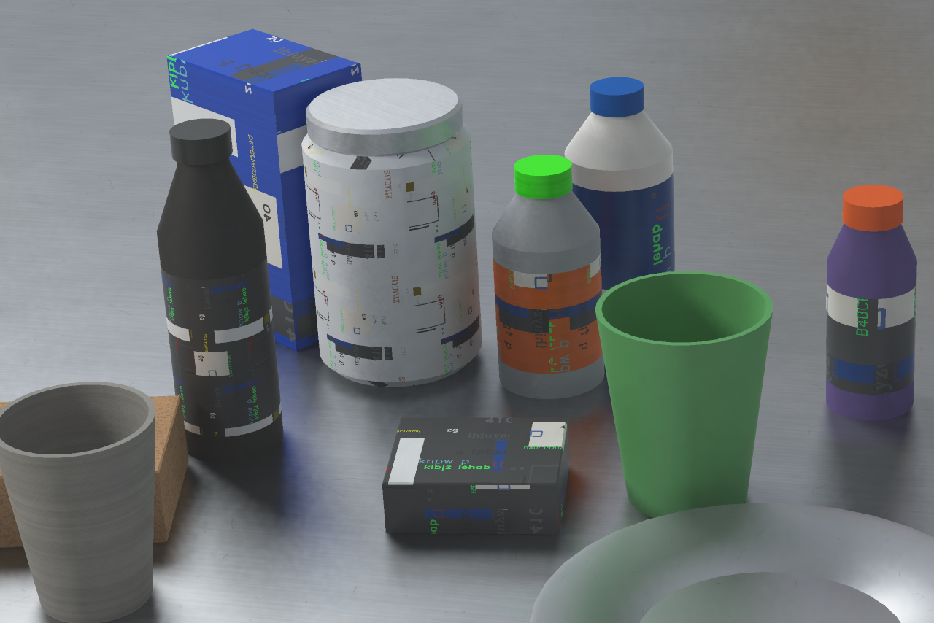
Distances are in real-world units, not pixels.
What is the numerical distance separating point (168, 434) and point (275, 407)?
0.076 m

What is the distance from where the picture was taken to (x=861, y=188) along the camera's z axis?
1.234 meters

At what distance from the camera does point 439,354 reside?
1.308 metres

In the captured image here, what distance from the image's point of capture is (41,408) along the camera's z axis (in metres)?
1.127

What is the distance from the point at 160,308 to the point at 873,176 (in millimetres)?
462

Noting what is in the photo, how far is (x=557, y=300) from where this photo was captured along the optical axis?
127.0 centimetres

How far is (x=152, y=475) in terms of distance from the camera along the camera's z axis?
3.626ft

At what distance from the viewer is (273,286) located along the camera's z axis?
1.358 metres

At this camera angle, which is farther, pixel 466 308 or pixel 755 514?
pixel 466 308

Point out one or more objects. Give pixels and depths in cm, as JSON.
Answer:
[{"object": "cup", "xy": [685, 386], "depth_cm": 112.6}]

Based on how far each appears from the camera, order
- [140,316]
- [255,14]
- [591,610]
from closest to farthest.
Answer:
[591,610] → [140,316] → [255,14]

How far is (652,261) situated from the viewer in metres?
1.376

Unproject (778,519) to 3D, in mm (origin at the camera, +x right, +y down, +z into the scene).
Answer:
(145, 97, 1139)

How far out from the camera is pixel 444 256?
1289mm

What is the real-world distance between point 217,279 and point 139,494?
0.150 meters

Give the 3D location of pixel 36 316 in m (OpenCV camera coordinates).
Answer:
(-0.251, 0.003, 1.426)

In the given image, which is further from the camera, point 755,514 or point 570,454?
point 570,454

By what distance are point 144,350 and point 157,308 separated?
0.183ft
